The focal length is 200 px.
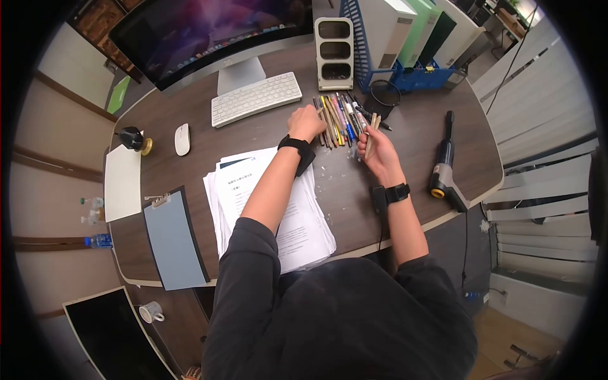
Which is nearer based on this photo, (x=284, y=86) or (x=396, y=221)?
(x=396, y=221)

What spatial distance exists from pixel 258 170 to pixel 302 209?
149 millimetres

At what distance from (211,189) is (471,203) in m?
0.79

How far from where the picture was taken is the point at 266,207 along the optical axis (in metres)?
0.34

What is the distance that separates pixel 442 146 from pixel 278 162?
0.49m

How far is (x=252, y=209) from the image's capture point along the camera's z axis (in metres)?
0.33

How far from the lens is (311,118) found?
0.42 metres

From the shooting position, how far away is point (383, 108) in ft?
1.67

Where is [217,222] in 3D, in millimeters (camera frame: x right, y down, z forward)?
(-246, 74, 486)

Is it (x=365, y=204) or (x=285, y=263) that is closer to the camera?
(x=285, y=263)

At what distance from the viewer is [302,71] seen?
0.55 meters

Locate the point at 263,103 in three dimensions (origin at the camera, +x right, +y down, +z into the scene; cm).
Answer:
(-12.8, -26.9, 51.1)

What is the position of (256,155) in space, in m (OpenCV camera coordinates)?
(-0.134, -0.107, 0.489)

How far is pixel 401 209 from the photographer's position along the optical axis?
0.39 metres

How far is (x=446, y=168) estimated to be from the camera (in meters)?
0.45

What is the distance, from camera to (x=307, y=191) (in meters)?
0.47

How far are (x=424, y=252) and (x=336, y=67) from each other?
59.5cm

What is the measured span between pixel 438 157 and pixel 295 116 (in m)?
0.43

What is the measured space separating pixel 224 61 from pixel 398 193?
0.62 metres

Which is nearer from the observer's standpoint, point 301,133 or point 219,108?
point 301,133

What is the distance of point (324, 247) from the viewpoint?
17.73 inches
